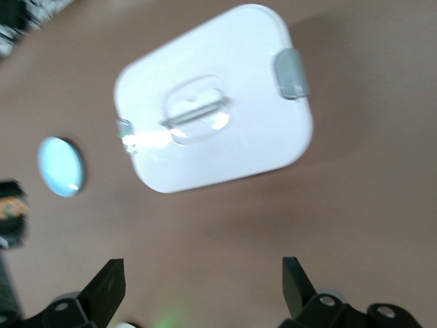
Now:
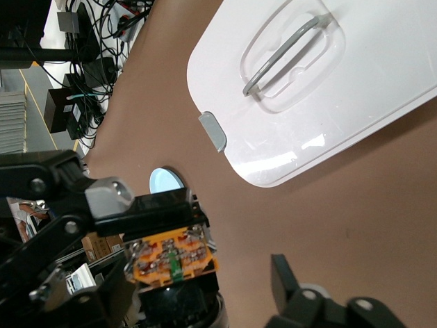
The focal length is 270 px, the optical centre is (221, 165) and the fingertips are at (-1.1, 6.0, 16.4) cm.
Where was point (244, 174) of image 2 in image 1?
[145, 178]
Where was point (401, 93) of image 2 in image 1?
[255, 161]
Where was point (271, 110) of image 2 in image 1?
[178, 140]
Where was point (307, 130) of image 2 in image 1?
[198, 163]
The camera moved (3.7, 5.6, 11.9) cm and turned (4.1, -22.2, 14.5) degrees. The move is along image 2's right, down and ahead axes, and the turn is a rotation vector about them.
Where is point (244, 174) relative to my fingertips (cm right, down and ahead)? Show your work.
Match in image 1: (145, 178)
Lens distortion: small
Corrected for the turn = (145, 178) rotated by (-4.1, 22.2, -14.5) degrees = (258, 202)
Parallax in y = 202 - 174 = 28 px
Pixels from centre = 202 - 165 = 37 px
Depth = (focal length · move down - pixels from centre · move ahead) / parallax = (270 · 5.6 - 37 · 11.9) / 28 = (1512 - 440.3) / 28 = 1071.7 / 28 = 38.3 cm
Right of the camera ≈ 3.4 cm
Down from the camera ≈ 1.4 cm
From the fingertips = (right, down, depth) - fingertips = (3.4, 1.4, 38.3) - (-1.1, 6.0, 16.4) = (4.5, -4.6, 21.9) cm
Would closing now pinch that exact spot? no
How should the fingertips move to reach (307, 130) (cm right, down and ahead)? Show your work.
Match in image 1: (198, 163)
Lens distortion: small
Corrected for the turn = (198, 163) rotated by (-4.1, 22.2, -14.5) degrees = (307, 175)
Parallax in y = 175 - 130 = 45 px
Pixels from centre = 175 - 165 = 10 px
Depth = (focal length · move down - pixels from centre · move ahead) / parallax = (270 · 5.6 - 10 · 11.9) / 45 = (1512 - 119) / 45 = 1393 / 45 = 31.0 cm
Right of the camera = (x - centre x) · depth / focal length = (307 - 221) · 31.0 / 270 = 9.9 cm
Down from the camera = (y - centre y) · depth / focal length = (130 - 165) · 31.0 / 270 = -4.0 cm
From the fingertips = (right, down, depth) - fingertips = (9.9, -4.0, 31.0) - (-1.1, 6.0, 16.4) = (11.0, -10.0, 14.6) cm
Would closing now pinch that exact spot? no
